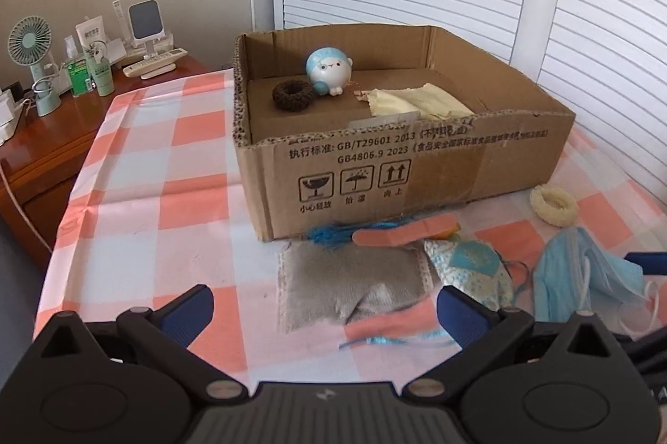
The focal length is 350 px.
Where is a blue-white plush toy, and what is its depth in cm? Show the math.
Pixel: (327, 66)
Edge pixels: (306, 70), (351, 72)
Size in the image = √((351 - 306)² + (72 - 70)²) = 45 px
Actual size ≈ 4.5 cm
Depth = focal length × actual size / size in the image = 350 × 4.5 / 45 = 35.0 cm
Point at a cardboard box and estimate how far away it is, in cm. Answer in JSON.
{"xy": [309, 173], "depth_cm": 18.7}
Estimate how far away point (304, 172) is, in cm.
18.6
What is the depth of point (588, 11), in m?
0.297
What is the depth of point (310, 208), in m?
0.207
